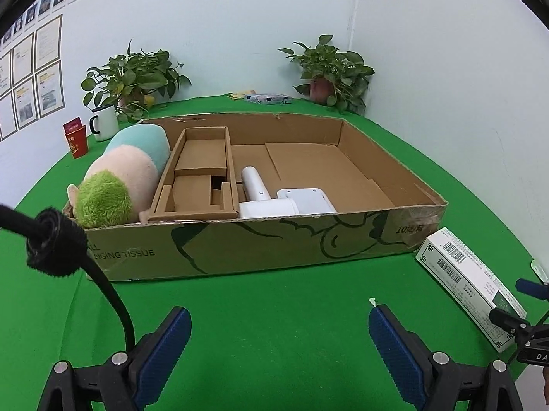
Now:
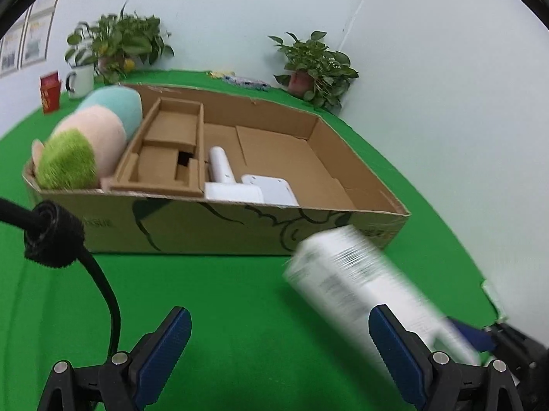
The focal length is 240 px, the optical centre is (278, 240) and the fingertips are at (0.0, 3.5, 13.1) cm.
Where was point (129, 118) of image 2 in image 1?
[156, 152]
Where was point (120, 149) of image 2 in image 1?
[153, 182]
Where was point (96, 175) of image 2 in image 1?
[133, 209]
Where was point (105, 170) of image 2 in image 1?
[142, 204]
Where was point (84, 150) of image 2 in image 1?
[117, 188]
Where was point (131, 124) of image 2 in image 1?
[160, 157]
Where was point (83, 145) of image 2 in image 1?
[115, 184]
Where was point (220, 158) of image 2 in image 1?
[253, 177]
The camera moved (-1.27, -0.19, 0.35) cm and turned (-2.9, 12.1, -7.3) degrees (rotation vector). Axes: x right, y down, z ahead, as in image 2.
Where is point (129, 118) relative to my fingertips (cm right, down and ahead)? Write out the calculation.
Match in image 1: (156, 152)
Lens distortion: too large to triangulate
Estimated depth: about 21.1 cm
Right of the camera: about -17.4 cm
Down from the camera: about -14.2 cm
From the fingertips = (right, down, depth) - fingertips = (-17.4, -14.2, 21.1) - (0.0, 3.5, 13.1) = (-17.4, -17.7, 8.0) cm
Is that point where the fingertips would close? no
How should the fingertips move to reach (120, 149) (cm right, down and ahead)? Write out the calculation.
Match in image 1: (153, 182)
Lens distortion: too large to triangulate
Estimated depth: about 20.1 cm
Right of the camera: about -16.9 cm
Down from the camera: about -9.8 cm
From the fingertips = (right, down, depth) - fingertips = (-16.9, -9.8, 20.1) - (0.0, 3.5, 13.1) = (-16.9, -13.3, 7.0) cm
Is that point where the fingertips would close? no
